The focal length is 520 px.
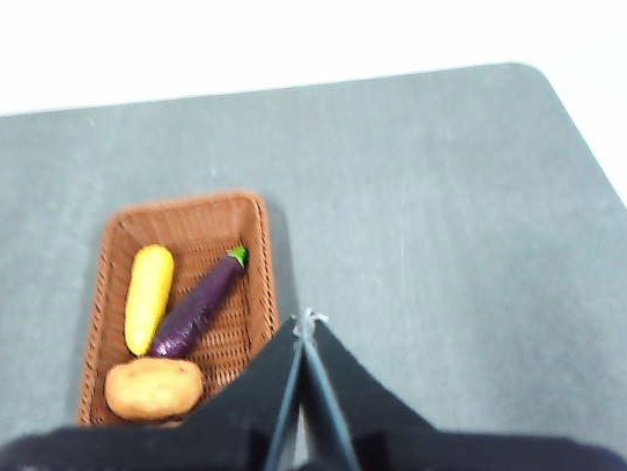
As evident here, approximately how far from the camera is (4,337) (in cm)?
59.6

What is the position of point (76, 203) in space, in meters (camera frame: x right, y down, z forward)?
(-0.327, -0.045, 0.720)

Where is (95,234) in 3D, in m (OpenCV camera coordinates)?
(-0.286, -0.002, 0.685)

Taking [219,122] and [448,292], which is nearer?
[448,292]

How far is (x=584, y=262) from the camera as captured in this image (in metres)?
0.63

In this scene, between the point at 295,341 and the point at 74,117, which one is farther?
the point at 74,117

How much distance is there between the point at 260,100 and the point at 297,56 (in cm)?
9.1

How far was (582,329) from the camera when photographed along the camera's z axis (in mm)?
575

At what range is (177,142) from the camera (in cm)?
79.1

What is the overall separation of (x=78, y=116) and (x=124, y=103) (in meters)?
0.07

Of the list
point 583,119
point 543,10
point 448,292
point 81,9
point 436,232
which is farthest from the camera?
point 583,119

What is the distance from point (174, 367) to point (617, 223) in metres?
0.56

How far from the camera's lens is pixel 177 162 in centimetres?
76.5

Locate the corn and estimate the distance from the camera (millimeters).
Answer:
(147,297), 560 millimeters

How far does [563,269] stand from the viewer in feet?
2.05

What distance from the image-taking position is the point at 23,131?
0.82m

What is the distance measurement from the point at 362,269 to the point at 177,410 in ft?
0.88

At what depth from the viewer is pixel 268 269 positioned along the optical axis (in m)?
0.57
